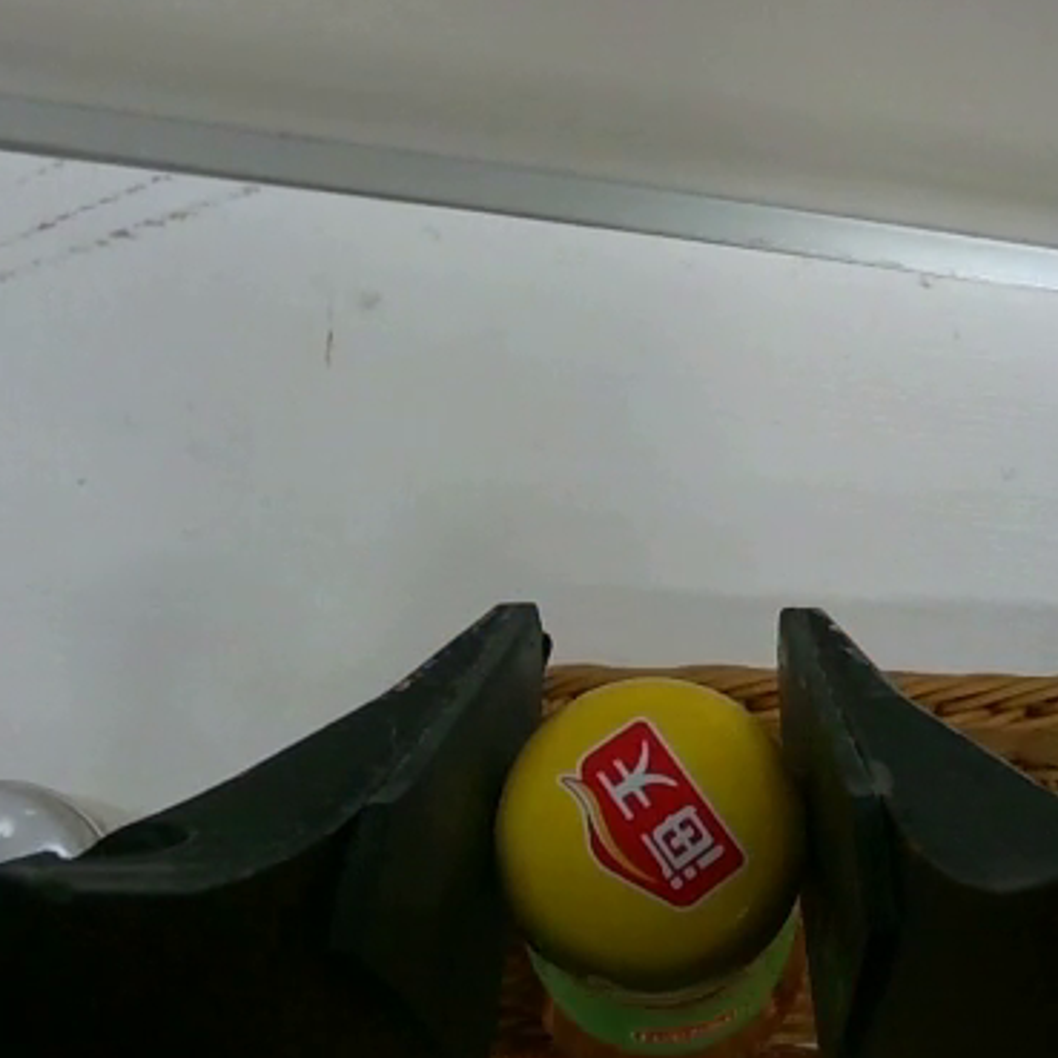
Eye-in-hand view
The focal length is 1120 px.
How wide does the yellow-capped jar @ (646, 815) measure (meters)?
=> 0.029 meters
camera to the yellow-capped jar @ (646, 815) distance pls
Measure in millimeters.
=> 105 millimeters
